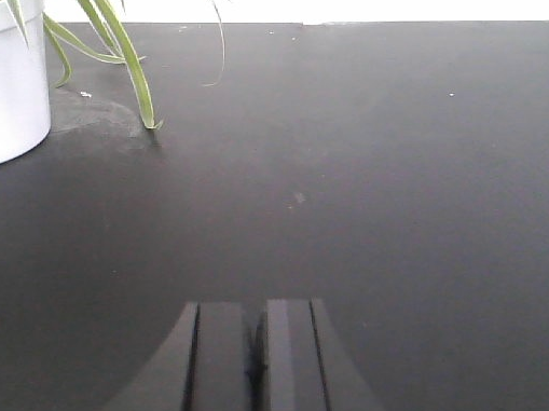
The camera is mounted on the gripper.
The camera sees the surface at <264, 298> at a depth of 322 mm.
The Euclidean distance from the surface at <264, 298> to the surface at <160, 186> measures 150 mm.
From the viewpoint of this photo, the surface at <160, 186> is 422 mm away.
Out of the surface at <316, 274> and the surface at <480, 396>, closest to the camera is the surface at <480, 396>.
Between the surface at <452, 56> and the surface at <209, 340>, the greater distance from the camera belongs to the surface at <452, 56>.
